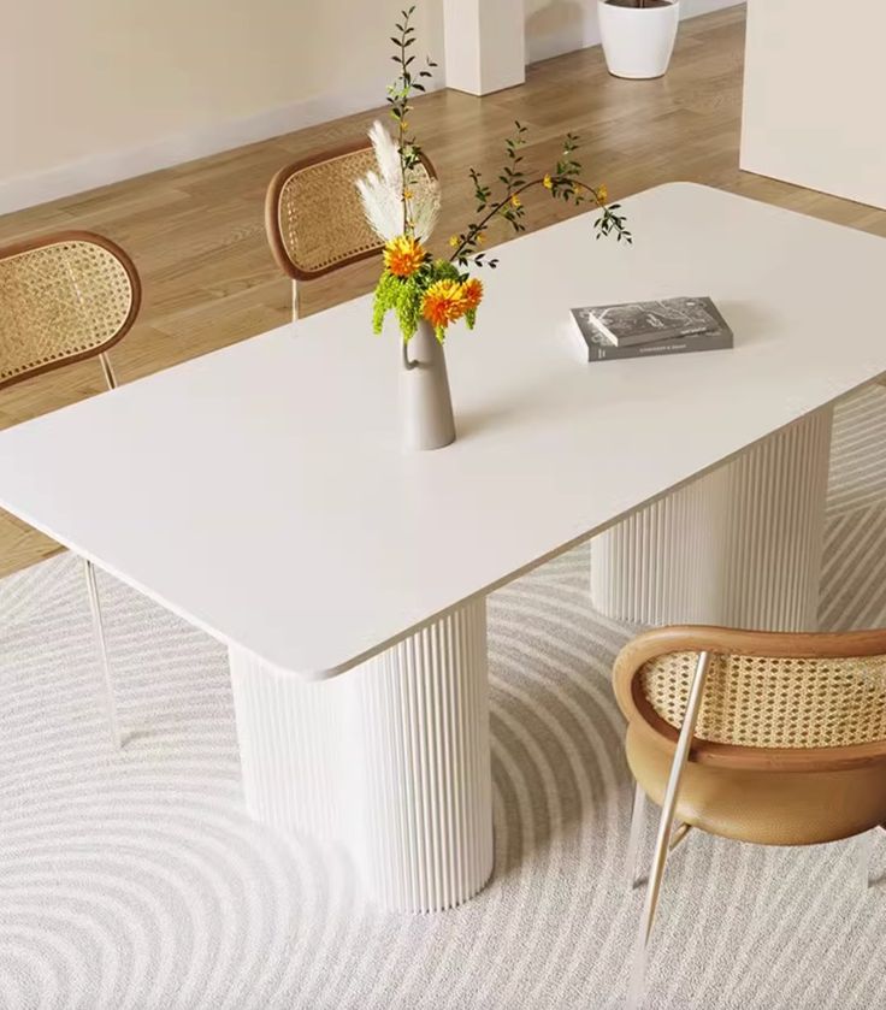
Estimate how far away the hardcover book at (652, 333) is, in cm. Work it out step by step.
Endpoints: (579, 335), (725, 321)
Physical size: about 22.7 cm
Size in the image = sqrt((725 - 579)^2 + (335 - 321)^2) = 147 px
Focal length: about 1650 px
Distance = focal length * physical size / size in the image = 1650 * 22.7 / 147 = 254.8 cm
